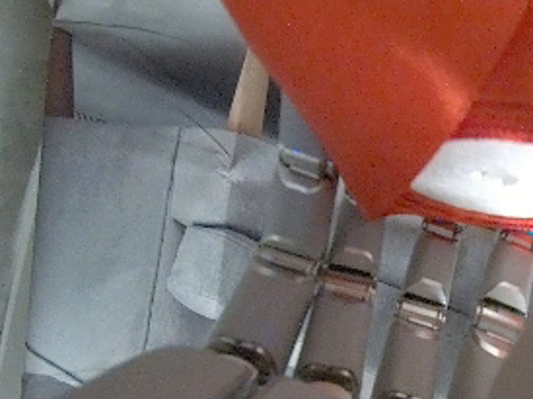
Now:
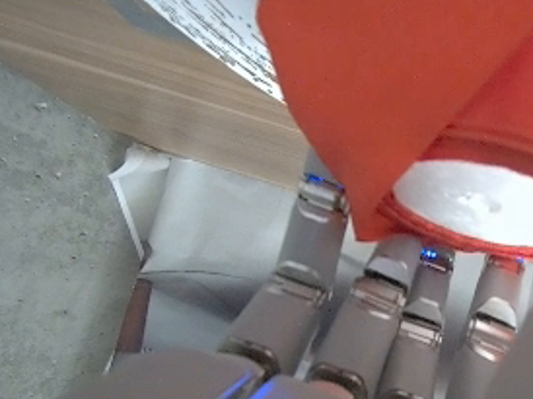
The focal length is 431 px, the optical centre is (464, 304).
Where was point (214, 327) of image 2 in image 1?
[153, 97]
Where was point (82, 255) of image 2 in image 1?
out of view
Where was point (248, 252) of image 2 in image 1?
[179, 6]
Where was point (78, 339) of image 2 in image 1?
out of view
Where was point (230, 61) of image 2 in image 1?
out of view
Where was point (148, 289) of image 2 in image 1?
[67, 43]
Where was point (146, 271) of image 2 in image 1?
[60, 20]
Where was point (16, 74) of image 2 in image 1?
out of view
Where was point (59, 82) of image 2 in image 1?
out of view
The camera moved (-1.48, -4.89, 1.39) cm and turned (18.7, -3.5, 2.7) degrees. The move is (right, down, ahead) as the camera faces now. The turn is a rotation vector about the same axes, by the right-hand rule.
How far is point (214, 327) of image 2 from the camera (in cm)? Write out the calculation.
Same point in image 1: (153, 97)
Lens distortion: small, but non-square pixels can throw off triangulation
Depth ≈ 47.0 cm
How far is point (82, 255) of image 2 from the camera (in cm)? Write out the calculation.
Same point in image 1: out of view, so can't triangulate
Depth ≈ 47.3 cm
